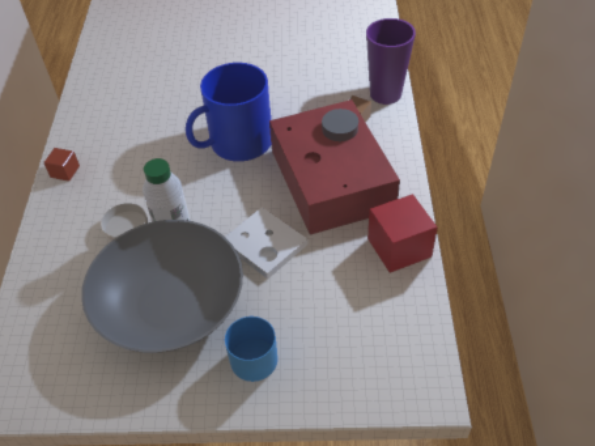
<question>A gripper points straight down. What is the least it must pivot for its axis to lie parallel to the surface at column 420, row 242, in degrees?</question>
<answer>0 deg</answer>
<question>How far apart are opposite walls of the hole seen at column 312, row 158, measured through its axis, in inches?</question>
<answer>0.9 inches</answer>
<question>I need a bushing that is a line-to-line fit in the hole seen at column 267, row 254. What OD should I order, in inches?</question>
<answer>0.9 inches</answer>
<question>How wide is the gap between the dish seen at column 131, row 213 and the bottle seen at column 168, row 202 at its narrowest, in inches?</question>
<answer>0.3 inches</answer>
